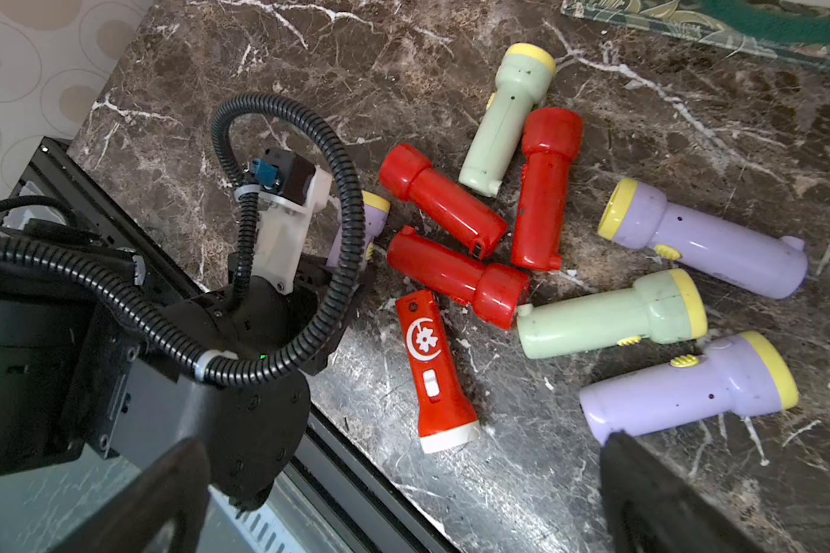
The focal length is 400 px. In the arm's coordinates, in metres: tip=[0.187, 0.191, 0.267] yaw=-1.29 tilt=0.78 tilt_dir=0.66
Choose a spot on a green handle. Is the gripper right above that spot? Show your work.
Green handle: at (772, 27)
Where the gripper would land: (510, 373)
Offset right in the image ~ 0.166 m
Offset up in the image ~ 0.189 m
Image right, in the arm's axes = (cos(yaw), sin(yaw)) = (cos(-1.29), sin(-1.29)) = (0.277, -0.961)
Image up, in the arm's axes = (-sin(yaw), cos(yaw)) = (0.961, 0.277)
Move = offset right * image right + offset up * image up = 0.166 * (0.277, -0.961) + 0.189 * (0.961, 0.277) = (0.228, -0.107) m
New position = tip + move = (0.187, 0.191) + (0.228, -0.107) = (0.415, 0.084) m
Length of the move = sqrt(0.228**2 + (-0.107)**2) = 0.252 m
Lined up (within 0.02 m)? 0.252 >= 0.02, so no
